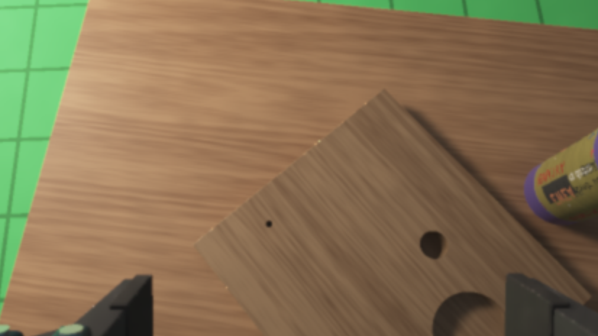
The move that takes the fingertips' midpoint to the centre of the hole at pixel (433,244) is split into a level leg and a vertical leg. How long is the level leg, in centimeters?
8.8 centimeters
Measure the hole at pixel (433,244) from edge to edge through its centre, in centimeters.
1.8 centimeters
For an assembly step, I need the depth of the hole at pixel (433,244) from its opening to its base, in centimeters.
1.4 centimeters
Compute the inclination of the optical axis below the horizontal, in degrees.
74 degrees
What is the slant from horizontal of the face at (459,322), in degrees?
0 degrees
